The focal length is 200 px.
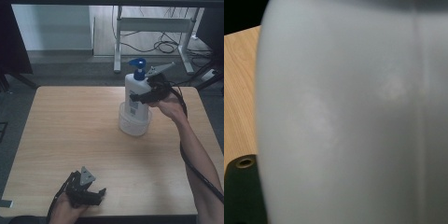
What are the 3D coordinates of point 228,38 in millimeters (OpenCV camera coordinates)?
(-241, -166, 463)

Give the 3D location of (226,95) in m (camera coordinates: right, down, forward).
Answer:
(-0.195, -0.029, 0.366)

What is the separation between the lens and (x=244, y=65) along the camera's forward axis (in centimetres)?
41.3

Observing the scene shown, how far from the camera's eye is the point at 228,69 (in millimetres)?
405

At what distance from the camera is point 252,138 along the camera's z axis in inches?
12.50

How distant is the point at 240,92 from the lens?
372mm

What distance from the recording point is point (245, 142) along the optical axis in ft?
1.03

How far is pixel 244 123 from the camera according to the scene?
33.3 centimetres

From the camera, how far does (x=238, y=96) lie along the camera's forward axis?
1.199 ft

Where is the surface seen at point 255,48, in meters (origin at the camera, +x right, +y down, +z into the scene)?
(-0.175, -0.139, 0.446)

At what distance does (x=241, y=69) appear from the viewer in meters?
0.41

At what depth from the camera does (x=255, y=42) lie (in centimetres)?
45.8
